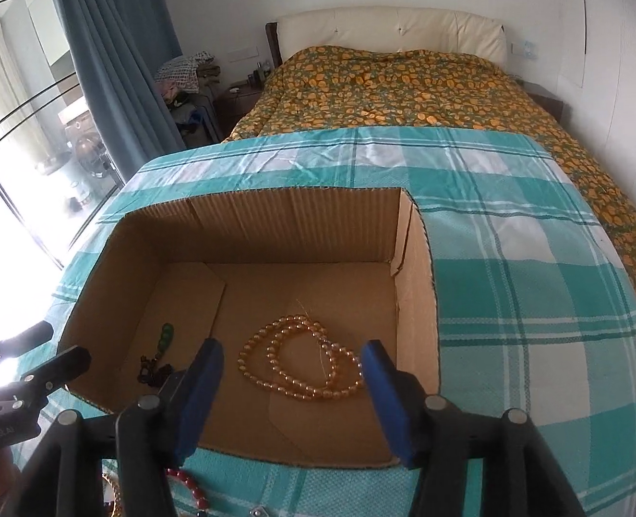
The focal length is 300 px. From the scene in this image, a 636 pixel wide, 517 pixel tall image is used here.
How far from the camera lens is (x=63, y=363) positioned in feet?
0.39

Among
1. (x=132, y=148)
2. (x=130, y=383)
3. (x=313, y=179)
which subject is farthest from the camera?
(x=132, y=148)

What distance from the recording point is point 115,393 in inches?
8.76

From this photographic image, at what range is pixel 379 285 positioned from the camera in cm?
27.4

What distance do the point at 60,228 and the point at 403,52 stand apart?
323.2cm

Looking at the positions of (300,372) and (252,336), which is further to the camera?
(252,336)

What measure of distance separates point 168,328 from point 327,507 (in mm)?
223

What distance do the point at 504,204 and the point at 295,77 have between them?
5.520 ft

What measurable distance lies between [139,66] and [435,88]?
1.73 m

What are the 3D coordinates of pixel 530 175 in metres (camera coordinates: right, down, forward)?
(0.340, -0.132, 0.365)

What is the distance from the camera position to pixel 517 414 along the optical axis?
0.07 metres

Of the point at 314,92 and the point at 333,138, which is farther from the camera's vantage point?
the point at 314,92

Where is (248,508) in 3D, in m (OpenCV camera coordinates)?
(-0.046, 0.186, 0.157)

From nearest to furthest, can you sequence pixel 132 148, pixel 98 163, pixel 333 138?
pixel 333 138 → pixel 132 148 → pixel 98 163

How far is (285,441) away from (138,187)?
0.55 m

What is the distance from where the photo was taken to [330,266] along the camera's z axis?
0.30 metres

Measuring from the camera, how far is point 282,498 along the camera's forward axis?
16.2 cm

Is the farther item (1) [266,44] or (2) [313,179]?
(1) [266,44]

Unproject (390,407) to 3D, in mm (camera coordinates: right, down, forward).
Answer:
(23, 46, 82)

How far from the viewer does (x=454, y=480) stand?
47 millimetres

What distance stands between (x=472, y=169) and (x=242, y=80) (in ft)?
7.43

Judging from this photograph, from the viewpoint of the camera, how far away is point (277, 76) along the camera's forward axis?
1677 mm

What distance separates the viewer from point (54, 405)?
212mm
